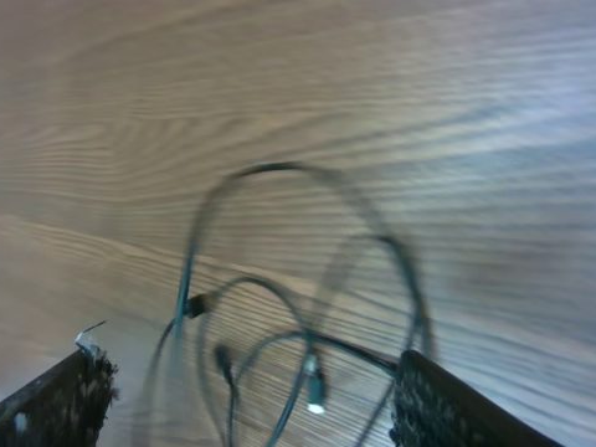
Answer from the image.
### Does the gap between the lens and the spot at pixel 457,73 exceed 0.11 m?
Yes.

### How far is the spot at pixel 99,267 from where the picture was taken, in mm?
429 mm.

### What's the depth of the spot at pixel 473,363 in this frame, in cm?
24.6 cm.

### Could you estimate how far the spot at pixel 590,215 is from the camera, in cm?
21.6 cm.

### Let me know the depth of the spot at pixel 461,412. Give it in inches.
2.7 in.

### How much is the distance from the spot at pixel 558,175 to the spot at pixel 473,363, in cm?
11.4 cm.

